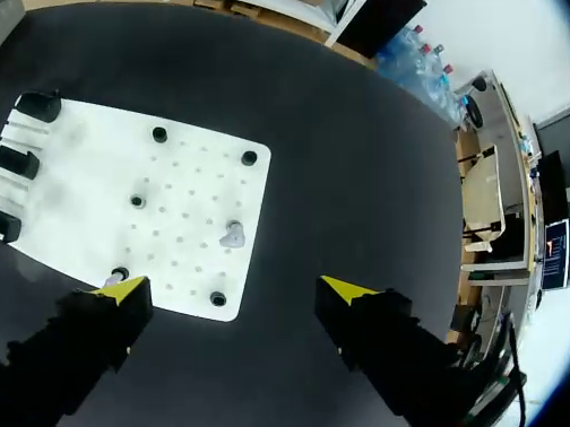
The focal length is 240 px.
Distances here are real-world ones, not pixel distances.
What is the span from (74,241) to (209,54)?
0.232 metres

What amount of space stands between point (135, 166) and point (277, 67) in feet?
0.621

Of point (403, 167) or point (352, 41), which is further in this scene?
point (352, 41)

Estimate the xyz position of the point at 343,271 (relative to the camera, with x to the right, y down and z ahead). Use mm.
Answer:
(60, 59, 234)

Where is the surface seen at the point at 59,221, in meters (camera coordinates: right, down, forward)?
(-0.185, 0.012, 0.133)

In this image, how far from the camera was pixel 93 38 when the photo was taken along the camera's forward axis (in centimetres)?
15.5

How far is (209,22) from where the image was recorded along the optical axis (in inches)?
8.46

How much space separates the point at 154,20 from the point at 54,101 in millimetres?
166

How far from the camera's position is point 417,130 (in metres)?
0.324

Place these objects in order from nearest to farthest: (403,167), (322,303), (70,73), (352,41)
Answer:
(322,303), (70,73), (403,167), (352,41)

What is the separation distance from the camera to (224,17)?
223 millimetres

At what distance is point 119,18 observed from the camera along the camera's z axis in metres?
0.169

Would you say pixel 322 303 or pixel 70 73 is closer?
pixel 322 303

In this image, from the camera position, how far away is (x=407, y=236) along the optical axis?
0.279 meters

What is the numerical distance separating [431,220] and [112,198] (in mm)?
386

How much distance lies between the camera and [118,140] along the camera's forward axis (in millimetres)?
161

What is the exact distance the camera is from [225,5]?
1.079 m
